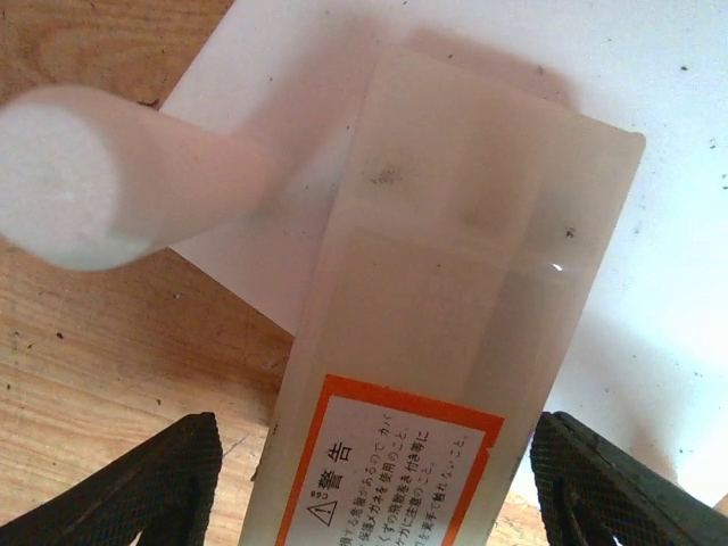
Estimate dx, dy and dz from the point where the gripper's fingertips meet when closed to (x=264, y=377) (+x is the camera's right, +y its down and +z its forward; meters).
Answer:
(-0.028, -0.009, 0.016)

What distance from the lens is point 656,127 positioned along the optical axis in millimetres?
91

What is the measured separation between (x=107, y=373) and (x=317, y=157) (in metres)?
0.074

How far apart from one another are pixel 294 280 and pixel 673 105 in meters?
0.089

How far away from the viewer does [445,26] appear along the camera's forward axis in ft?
0.276

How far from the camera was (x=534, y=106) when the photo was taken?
0.069 meters

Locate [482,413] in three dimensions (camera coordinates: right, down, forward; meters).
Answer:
(0.020, 0.024, 0.079)

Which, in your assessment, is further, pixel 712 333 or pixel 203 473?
pixel 712 333

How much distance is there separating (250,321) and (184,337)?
17 millimetres

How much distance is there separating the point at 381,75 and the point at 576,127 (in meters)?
0.032

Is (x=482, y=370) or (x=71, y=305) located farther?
(x=71, y=305)

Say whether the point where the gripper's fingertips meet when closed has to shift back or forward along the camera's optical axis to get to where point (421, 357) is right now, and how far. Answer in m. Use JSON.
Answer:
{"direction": "back", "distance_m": 0.020}

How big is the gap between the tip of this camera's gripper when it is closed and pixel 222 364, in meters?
0.042

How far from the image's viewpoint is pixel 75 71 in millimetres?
93

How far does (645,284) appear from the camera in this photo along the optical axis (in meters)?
0.099

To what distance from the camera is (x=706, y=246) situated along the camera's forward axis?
0.098 meters

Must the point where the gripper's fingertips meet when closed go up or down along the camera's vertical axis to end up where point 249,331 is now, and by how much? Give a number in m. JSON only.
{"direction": "up", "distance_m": 0.021}

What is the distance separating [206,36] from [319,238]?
1.92 inches

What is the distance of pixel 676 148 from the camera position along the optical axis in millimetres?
92

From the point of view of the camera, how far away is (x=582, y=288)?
7.6 centimetres

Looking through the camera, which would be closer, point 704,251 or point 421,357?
point 421,357

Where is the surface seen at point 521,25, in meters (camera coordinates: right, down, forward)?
(0.029, -0.049, 0.085)

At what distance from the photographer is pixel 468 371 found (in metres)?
0.077

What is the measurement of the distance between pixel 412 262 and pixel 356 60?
1.81 inches

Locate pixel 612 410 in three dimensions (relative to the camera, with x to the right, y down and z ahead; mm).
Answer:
(58, 32, 106)
